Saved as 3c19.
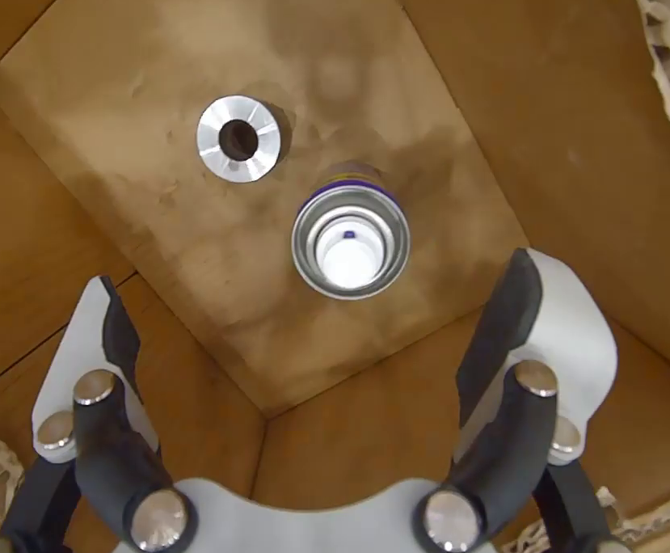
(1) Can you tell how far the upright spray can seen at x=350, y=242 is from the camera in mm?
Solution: 134
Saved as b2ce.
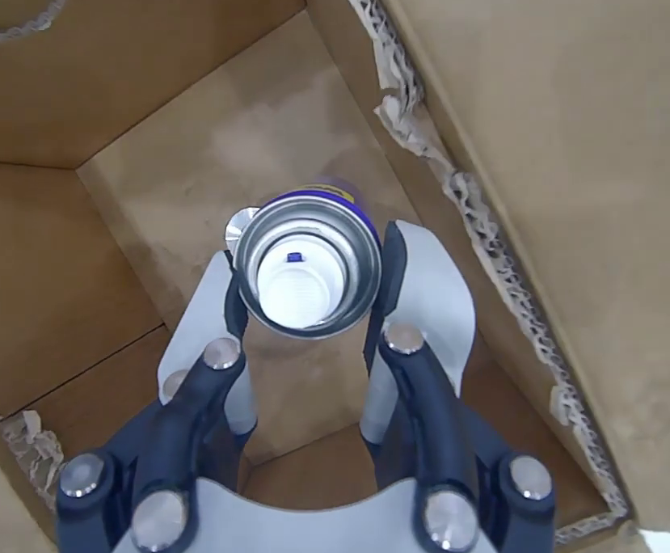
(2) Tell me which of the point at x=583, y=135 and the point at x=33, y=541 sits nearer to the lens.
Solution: point at x=583, y=135
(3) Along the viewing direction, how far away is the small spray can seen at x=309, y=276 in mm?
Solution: 99
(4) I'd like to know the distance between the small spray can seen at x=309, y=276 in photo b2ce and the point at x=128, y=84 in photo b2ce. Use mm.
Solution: 220
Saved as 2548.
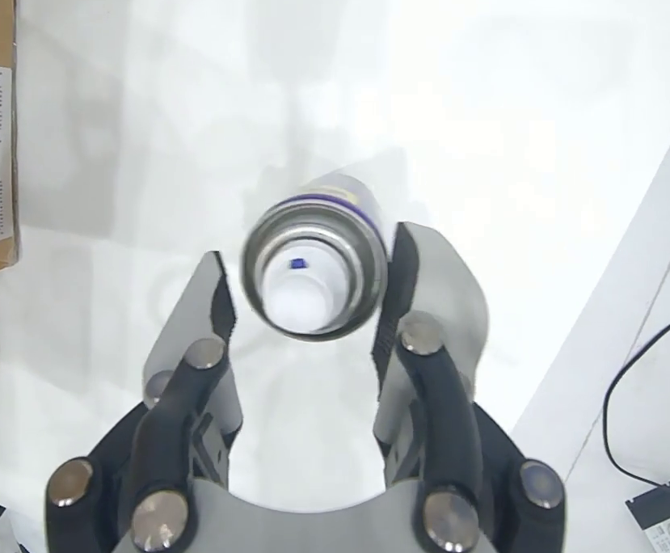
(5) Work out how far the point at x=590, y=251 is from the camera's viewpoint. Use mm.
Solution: 199
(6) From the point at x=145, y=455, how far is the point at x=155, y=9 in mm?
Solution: 205
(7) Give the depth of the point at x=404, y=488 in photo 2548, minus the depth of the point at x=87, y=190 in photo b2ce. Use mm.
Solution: -235
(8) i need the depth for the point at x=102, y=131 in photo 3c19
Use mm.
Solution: 218
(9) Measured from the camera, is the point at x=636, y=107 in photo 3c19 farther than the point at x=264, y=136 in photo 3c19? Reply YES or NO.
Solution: NO
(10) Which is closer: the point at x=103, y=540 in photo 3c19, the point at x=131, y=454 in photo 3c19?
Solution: point at x=131, y=454 in photo 3c19
